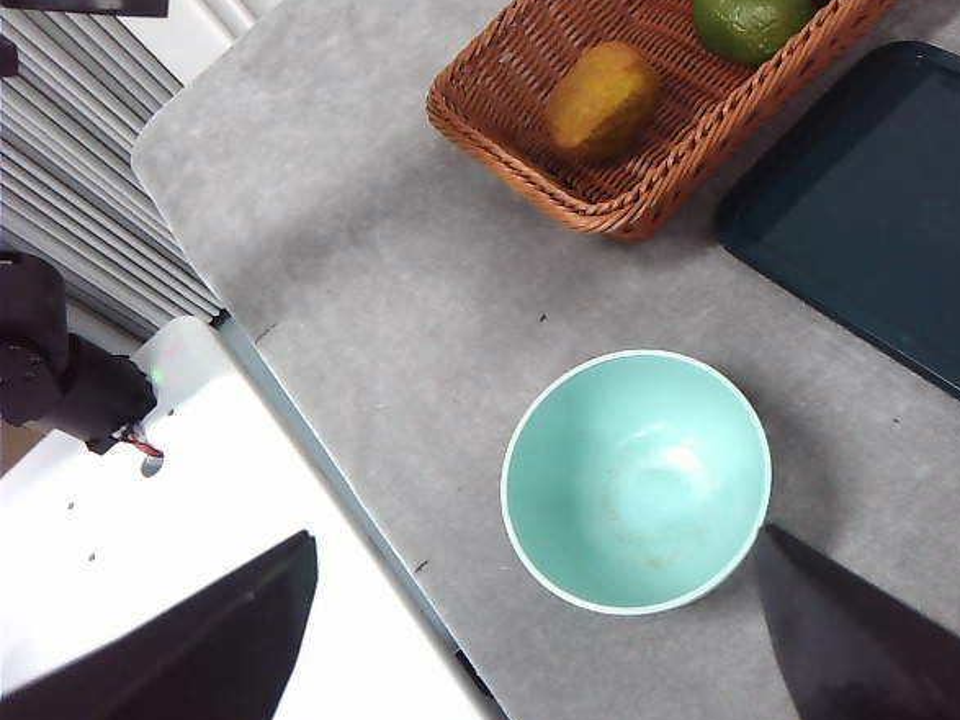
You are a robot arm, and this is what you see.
### Tell me the distance between the camera and the green fruit at (743, 20).
16 inches.

### According to the camera on the gripper, do we move up or down to point at the brown wicker basket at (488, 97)?
Up.

### Would the gripper have to move left or right to meet the green fruit at (743, 20)?
Right.

### Compute the distance along the gripper's forward axis from the finger tips to the brown wicker basket.
17 inches.

